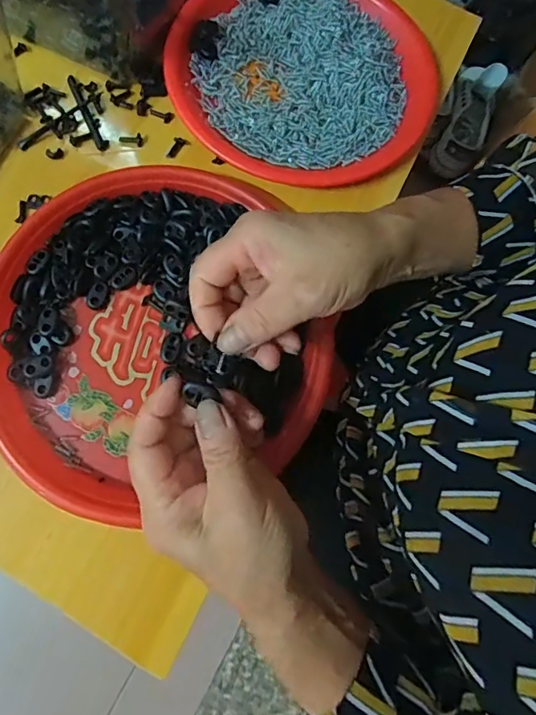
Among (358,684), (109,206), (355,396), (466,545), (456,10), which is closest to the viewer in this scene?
(466,545)

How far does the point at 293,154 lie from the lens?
0.39m

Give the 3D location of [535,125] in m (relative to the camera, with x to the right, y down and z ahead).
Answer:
(0.395, -0.351, 0.721)

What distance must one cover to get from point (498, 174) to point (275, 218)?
167 mm

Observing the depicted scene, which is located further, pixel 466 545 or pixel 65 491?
pixel 65 491

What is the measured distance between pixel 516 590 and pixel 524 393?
7.9 centimetres

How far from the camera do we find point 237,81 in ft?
1.30

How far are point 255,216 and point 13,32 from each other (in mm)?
314

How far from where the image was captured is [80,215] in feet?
1.14

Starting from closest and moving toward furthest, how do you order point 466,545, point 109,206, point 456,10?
point 466,545
point 109,206
point 456,10

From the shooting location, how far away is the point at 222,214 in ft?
1.18

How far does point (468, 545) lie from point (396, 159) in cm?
28.3

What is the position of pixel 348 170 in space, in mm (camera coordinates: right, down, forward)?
(64, -154, 387)

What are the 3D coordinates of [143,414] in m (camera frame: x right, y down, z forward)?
(-0.066, 0.024, 0.273)

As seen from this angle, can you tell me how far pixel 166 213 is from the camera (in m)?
0.36

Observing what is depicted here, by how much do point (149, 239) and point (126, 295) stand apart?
1.77 inches

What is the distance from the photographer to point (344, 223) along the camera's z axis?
0.26 m

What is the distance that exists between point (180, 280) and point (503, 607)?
0.815 ft

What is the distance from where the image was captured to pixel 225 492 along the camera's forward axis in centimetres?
26.6

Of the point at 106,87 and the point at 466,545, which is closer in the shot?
the point at 466,545

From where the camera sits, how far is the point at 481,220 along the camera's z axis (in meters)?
0.31

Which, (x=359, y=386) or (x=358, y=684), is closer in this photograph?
(x=358, y=684)

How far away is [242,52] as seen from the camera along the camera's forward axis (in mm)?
395
